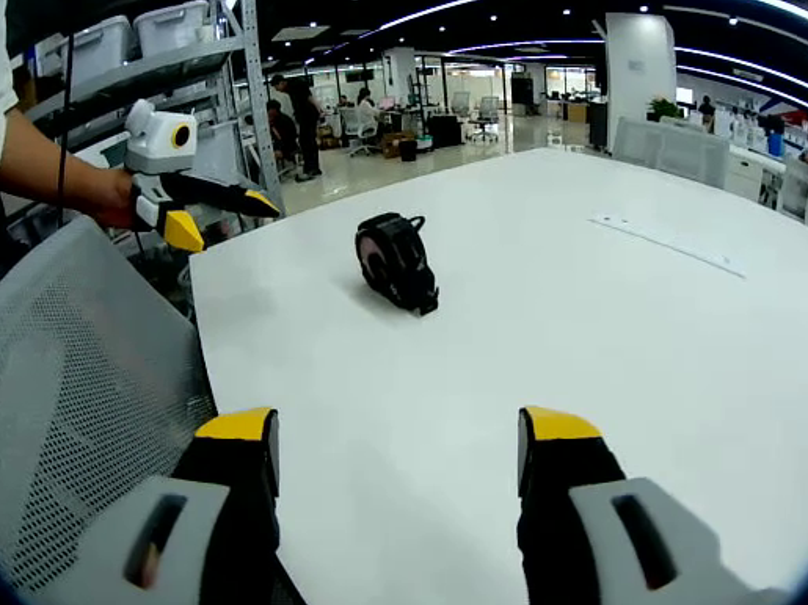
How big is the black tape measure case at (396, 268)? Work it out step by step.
True size ≈ 9.6 cm
Edges: (386, 213), (404, 307)
Size in the image = √((404 - 386)² + (307 - 213)²) = 96 px
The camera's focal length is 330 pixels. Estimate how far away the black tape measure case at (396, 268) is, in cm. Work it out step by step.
Distance from the camera = focal length × true size / size in the image = 330 × 9.6 / 96 = 33.0 cm
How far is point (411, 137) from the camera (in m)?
4.369
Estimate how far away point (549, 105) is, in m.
5.080
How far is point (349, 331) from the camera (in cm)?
31.3
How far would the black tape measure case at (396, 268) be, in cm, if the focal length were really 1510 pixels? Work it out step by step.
Distance from the camera = focal length × true size / size in the image = 1510 × 9.6 / 96 = 151.0 cm
